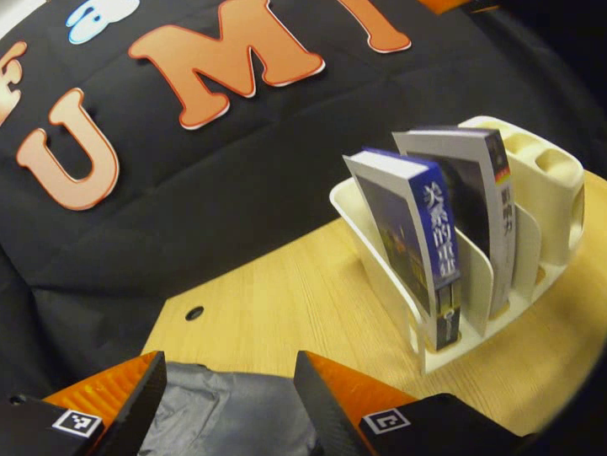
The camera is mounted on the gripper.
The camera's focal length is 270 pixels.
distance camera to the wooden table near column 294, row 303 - 44.8 cm
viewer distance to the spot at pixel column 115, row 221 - 59.7 cm
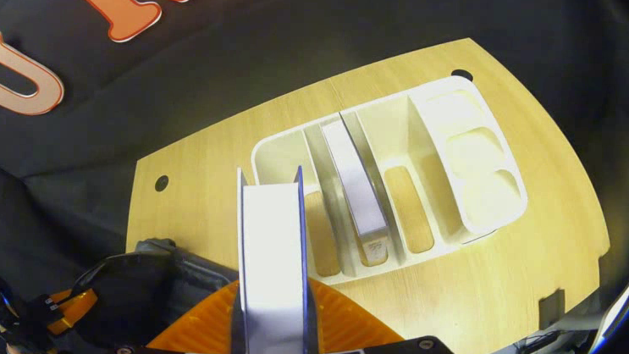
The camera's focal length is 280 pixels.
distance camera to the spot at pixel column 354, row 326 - 9.5 cm
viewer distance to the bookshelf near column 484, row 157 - 31.0 cm
